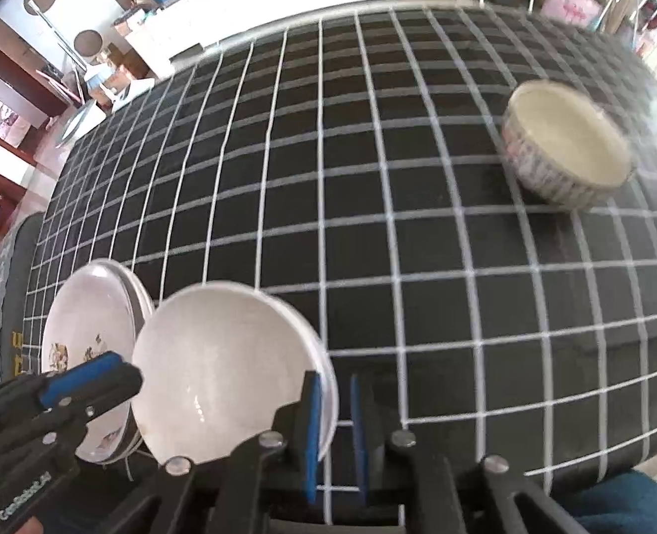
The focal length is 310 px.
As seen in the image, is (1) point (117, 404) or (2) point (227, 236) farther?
(2) point (227, 236)

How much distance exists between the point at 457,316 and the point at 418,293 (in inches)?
1.13

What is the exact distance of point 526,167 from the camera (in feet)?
0.528

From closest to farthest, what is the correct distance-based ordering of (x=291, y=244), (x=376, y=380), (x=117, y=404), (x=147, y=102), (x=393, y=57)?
(x=117, y=404)
(x=376, y=380)
(x=291, y=244)
(x=393, y=57)
(x=147, y=102)

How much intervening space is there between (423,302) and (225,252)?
0.154 meters

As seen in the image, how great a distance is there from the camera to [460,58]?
0.829ft

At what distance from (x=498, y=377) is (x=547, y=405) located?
4.2cm

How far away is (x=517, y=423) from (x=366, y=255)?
151 millimetres

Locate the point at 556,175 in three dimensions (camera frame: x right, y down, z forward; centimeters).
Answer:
(13.6, -6.0, 14.1)

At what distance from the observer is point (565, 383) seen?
0.143 m

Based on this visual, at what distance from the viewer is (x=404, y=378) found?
0.173m

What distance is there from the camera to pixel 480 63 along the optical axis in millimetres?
245

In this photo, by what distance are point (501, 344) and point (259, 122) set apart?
28.4 cm

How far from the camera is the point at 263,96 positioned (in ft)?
0.959

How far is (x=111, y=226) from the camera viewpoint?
0.294 meters

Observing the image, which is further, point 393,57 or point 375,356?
point 393,57

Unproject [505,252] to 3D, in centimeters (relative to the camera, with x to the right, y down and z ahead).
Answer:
(11.9, -1.3, 18.1)

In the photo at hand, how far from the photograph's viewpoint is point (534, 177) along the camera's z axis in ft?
0.525

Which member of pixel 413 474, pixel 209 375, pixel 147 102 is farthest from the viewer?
pixel 147 102

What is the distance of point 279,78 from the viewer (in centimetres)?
29.9

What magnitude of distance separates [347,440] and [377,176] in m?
0.187

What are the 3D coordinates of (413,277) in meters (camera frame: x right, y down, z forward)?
(0.055, 0.006, 0.192)

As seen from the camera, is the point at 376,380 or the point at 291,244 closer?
the point at 376,380
